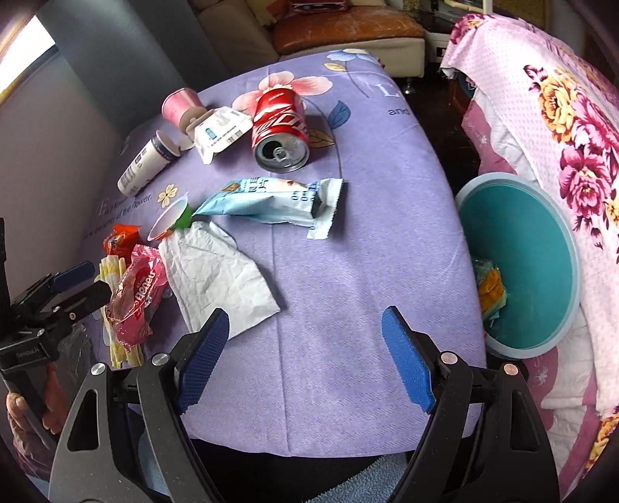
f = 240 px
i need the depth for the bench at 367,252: roughly 7.4 inches
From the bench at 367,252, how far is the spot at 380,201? roughly 1.9 inches
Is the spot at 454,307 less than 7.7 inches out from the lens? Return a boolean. true
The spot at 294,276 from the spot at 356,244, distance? roughly 2.3 inches
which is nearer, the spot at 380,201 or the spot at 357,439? the spot at 357,439
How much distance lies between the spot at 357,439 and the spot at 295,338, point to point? roughly 3.8 inches
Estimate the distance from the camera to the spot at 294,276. roughly 7.7 inches
